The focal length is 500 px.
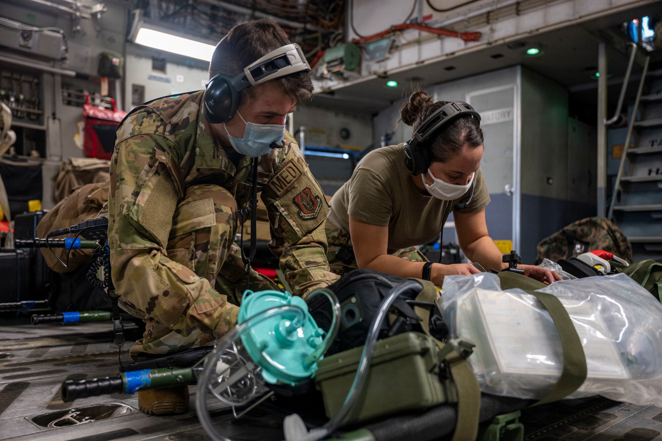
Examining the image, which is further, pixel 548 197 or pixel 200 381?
pixel 548 197

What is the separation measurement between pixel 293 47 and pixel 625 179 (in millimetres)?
4494

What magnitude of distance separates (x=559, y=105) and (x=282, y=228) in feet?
20.7

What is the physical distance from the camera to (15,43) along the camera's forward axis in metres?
5.92

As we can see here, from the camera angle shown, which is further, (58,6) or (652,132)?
(58,6)

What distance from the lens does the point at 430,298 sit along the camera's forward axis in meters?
1.01

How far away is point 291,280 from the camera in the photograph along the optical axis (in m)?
1.61

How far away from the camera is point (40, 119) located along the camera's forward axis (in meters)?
6.35

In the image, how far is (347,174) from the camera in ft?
26.8

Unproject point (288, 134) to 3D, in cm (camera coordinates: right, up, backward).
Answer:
(-16, 33, -191)

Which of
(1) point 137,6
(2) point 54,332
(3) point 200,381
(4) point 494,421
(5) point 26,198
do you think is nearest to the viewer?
(3) point 200,381

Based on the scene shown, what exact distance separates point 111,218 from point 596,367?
117cm

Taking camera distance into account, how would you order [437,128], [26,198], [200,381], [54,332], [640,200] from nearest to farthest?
[200,381] < [437,128] < [54,332] < [640,200] < [26,198]

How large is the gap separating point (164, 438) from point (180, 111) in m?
0.88

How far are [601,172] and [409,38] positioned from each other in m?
2.88

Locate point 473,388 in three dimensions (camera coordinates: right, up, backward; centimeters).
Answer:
(24, -29, -85)

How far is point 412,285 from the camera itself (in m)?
0.96

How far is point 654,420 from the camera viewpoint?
1.26 meters

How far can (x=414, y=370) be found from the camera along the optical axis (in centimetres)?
80

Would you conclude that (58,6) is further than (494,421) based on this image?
Yes

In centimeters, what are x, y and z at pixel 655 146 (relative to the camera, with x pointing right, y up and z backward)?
(310, 71, -474)

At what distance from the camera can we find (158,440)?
3.48ft

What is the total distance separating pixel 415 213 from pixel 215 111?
3.25 ft
